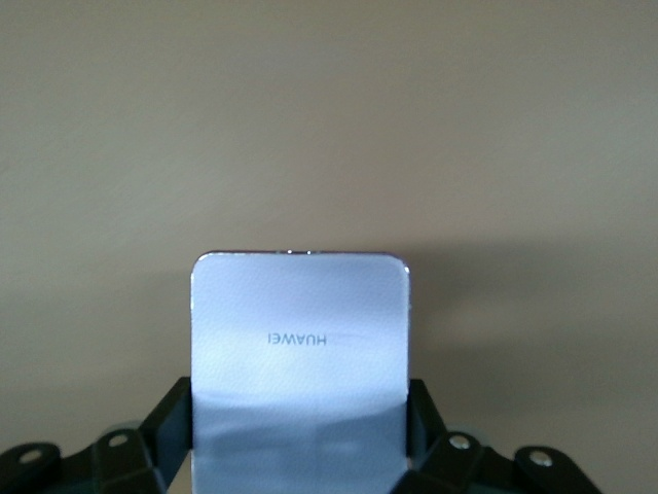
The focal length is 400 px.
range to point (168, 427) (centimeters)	12.3
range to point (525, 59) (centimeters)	19.9
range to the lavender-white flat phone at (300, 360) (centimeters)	13.3
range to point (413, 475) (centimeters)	8.9
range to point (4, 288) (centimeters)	19.9
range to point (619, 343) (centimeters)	20.6
